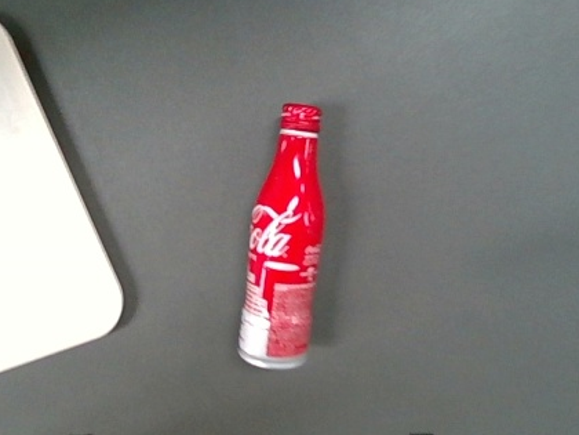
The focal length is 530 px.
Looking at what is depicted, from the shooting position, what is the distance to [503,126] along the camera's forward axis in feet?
1.27

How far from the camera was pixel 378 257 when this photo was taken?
0.40 meters

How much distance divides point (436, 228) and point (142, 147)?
22.9cm

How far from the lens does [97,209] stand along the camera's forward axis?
0.41m

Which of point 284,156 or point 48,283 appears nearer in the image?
point 284,156

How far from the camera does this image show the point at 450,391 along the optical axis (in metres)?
0.41

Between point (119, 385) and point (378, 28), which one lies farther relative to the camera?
point (119, 385)

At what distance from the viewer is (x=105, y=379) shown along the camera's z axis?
16.91 inches

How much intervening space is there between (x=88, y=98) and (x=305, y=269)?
0.683 feet

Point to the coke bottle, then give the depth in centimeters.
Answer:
(284, 240), 35.5 centimeters

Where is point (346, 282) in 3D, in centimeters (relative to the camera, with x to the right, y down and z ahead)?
(4.4, 5.0, 40.8)

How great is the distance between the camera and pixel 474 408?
0.41 metres

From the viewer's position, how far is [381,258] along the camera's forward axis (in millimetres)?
404

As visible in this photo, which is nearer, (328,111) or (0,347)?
(328,111)

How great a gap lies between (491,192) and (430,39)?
0.385 ft

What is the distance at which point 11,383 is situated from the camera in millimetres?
435

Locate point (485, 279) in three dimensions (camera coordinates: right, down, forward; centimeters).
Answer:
(14.8, 4.7, 40.1)

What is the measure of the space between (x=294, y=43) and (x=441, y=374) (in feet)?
0.90
